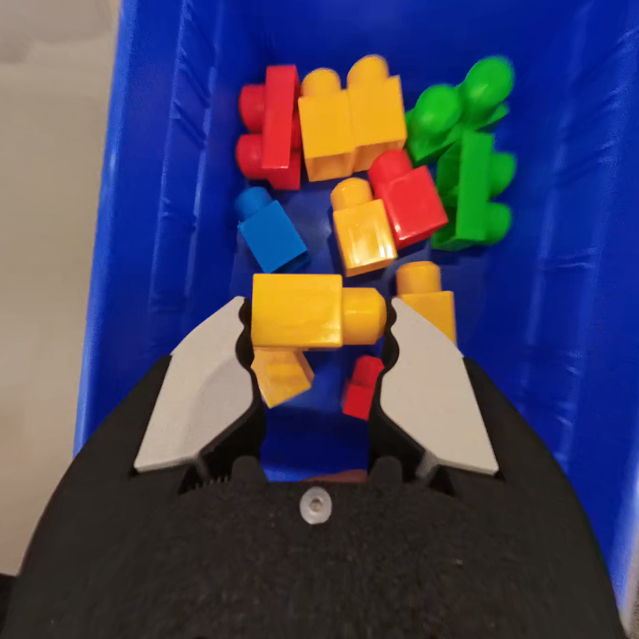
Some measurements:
Q1. Depth ordering question: point (119, 246) in front of point (520, 94) relative to the camera?
A1. Yes.

Q2. quick q: point (394, 20) farther from cam than point (8, 568)?
A2. No.

Q3. Is point (382, 430) or is point (195, 274) the farther one from the camera?
A3. Point (195, 274).

Q4. distance from camera to point (47, 264)? In inches, please.
A4. 8.5 inches.

Q5. Roughly how far is point (195, 274) from point (47, 264) in the actual scene? In inches, please.
A5. 6.1 inches.

